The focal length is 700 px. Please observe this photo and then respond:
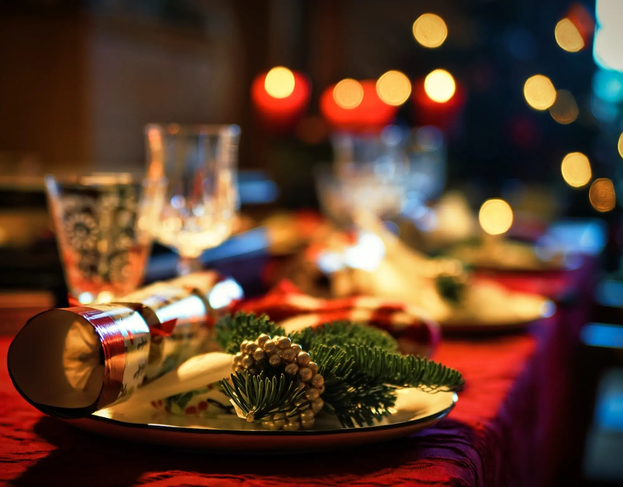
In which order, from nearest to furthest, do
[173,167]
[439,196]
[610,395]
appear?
[173,167], [610,395], [439,196]

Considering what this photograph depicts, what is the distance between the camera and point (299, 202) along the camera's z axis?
9.62 ft

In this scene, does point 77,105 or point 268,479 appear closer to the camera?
point 268,479

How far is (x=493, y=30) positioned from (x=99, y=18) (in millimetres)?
2415

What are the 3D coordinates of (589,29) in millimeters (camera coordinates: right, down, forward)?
(1507, -1160, 3805)

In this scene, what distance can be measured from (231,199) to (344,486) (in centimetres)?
57

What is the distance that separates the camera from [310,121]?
4.64 m

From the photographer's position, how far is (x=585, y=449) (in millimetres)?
1890

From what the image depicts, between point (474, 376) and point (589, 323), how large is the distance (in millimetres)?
1453

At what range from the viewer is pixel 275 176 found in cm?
307

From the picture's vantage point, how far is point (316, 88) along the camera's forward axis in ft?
19.7

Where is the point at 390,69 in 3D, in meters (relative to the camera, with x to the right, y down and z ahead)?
(0.51, -1.11, 4.49)

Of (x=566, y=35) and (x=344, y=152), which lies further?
(x=566, y=35)

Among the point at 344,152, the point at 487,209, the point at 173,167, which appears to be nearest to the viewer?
the point at 173,167

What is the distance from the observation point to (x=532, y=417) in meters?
0.83

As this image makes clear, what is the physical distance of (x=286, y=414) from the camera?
1.51 ft

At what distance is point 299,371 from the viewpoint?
1.50ft

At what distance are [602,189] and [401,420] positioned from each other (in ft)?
12.9

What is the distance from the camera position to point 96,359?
45 cm

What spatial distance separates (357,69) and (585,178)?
253 centimetres

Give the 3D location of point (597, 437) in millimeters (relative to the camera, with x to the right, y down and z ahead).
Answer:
(1040, 706, 2549)

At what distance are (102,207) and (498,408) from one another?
17.4 inches
